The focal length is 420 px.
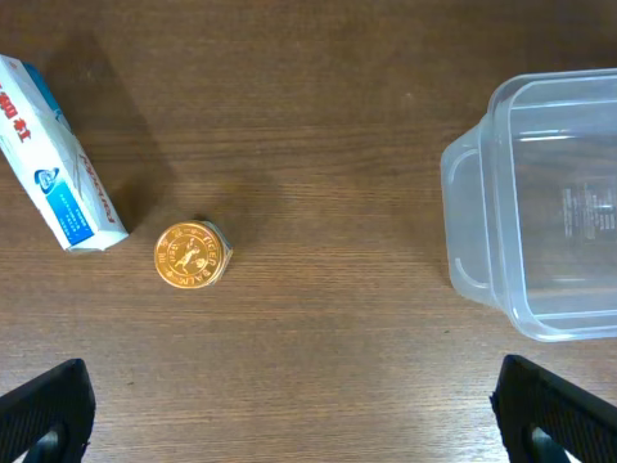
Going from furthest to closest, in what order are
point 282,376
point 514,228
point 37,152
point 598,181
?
point 598,181 > point 282,376 > point 37,152 > point 514,228

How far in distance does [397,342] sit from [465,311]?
54 millimetres

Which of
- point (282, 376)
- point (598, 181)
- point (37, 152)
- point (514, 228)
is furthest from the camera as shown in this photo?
point (598, 181)

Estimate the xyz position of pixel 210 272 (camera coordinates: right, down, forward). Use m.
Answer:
(-0.056, 0.023, 0.237)

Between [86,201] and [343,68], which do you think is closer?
[86,201]

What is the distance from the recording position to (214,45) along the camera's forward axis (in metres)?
0.298

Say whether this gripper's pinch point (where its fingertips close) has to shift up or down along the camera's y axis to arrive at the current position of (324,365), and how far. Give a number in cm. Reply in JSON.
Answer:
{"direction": "down", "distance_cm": 6.0}

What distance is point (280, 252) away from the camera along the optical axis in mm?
293

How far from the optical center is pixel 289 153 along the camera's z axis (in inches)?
11.71

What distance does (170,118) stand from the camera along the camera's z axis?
0.292m

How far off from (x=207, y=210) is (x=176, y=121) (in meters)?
0.067

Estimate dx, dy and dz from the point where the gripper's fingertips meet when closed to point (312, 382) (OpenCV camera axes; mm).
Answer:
(6, 71, 195)

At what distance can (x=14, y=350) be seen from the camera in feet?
0.904

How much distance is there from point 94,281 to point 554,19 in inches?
15.30

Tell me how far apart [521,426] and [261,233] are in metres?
0.224

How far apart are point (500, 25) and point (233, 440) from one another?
359 mm

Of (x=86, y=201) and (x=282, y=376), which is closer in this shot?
(x=86, y=201)

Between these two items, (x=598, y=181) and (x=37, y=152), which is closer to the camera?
(x=37, y=152)

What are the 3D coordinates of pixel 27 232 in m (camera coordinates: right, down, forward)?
(-0.193, 0.000, 0.280)

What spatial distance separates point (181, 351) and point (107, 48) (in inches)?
8.67

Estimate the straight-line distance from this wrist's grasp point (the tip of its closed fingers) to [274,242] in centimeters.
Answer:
20.1

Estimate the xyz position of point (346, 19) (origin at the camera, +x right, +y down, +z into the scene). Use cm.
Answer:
(2.8, -15.5, 30.7)

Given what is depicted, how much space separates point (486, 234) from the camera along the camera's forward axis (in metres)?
0.212

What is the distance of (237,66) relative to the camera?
298mm

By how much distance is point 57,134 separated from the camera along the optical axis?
0.801 feet

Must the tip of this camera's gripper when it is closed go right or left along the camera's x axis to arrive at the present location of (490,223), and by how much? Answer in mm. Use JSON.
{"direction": "right", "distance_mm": 93}

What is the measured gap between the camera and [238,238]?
29.1cm
